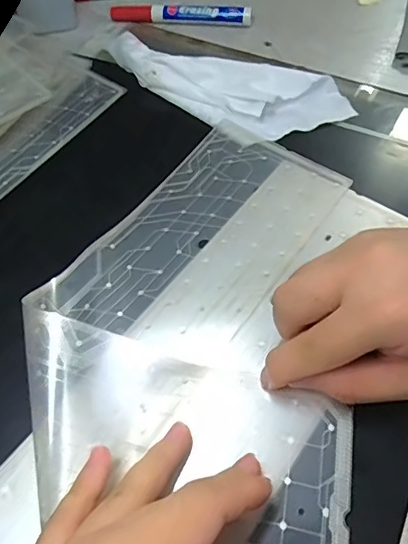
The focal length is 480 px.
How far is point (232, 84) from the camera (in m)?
0.386
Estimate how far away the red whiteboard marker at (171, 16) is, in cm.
46.6
